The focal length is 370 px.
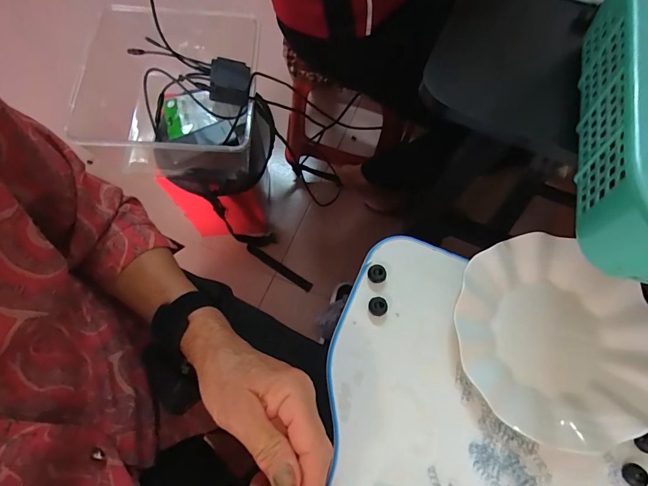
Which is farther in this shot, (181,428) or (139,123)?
(139,123)

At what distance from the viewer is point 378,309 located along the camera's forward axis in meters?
0.344

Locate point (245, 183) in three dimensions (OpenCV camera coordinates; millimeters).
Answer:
(-164, -124, 769)

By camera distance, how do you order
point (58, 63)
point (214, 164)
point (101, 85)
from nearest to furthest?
point (214, 164) < point (101, 85) < point (58, 63)

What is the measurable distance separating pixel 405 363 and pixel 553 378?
0.133 metres

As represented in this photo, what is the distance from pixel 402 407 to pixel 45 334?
304 millimetres

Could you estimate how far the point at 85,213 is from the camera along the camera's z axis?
1.065 feet

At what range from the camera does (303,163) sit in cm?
109.4

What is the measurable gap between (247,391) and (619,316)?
342 mm

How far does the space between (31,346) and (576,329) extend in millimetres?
472

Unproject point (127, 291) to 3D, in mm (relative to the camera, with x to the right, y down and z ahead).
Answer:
(-180, 44, 335)

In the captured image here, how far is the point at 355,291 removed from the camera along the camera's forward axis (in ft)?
1.177

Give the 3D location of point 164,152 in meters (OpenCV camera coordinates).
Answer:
(-0.297, -0.169, 0.686)

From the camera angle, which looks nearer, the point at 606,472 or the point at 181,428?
the point at 606,472

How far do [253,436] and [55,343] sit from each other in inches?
7.36

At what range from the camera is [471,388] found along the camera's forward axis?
0.331 meters

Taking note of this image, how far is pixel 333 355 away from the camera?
13.39 inches

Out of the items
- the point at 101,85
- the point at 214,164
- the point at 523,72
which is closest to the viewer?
the point at 523,72

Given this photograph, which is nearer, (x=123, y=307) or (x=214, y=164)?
(x=123, y=307)

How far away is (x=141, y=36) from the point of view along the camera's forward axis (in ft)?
2.421

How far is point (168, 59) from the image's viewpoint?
75.8 cm

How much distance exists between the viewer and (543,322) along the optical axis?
351 mm

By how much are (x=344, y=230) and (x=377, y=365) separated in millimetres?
734
